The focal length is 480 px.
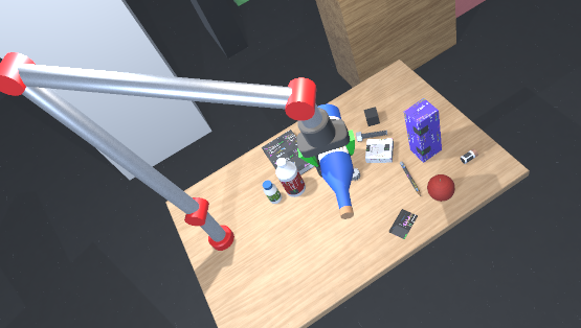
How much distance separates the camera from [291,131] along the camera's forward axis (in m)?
1.704

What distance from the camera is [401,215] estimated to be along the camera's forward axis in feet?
4.638

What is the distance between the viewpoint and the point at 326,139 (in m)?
1.014

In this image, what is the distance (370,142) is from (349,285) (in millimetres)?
480

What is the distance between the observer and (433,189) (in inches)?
53.49

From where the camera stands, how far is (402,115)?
162.6 cm

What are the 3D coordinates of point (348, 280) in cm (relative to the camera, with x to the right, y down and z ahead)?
(16.6, 33.0, 135.4)

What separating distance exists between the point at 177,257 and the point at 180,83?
1900 millimetres

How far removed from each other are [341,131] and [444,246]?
143.9 centimetres

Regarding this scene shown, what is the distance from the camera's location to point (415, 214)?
1.402 m

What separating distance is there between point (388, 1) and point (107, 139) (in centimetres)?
182.7

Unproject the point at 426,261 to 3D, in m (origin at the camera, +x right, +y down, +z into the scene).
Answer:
(0.648, 0.464, 2.231)

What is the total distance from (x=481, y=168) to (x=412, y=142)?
8.67 inches

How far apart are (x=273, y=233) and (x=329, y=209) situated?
190 millimetres

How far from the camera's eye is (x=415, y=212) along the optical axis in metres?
1.407

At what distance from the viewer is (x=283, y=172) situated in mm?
1477

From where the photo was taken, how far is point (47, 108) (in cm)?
103.5

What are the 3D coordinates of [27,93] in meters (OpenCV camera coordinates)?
(-0.524, -0.143, 1.001)
